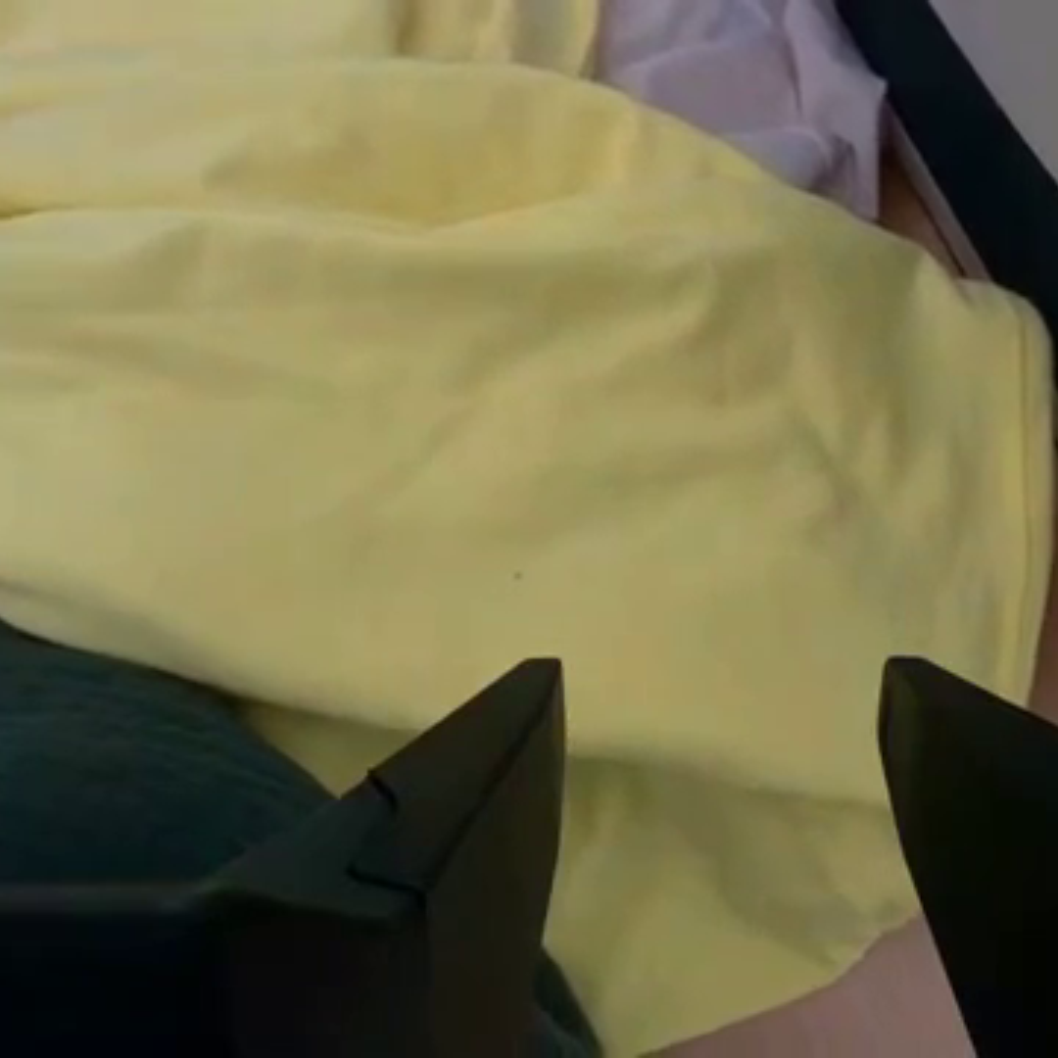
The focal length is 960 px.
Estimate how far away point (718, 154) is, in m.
0.23
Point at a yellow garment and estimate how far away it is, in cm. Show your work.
Position in the image: (418, 383)
Edge pixels: (215, 684), (587, 81)
Apparent span = √((587 - 215)² + (684 - 81)²) = 709 px
Actual span ≈ 16.7 cm
Depth = focal length × actual span / apparent span = 960 × 16.7 / 709 = 22.6 cm
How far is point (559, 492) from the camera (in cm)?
21.2
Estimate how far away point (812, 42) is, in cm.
32.2
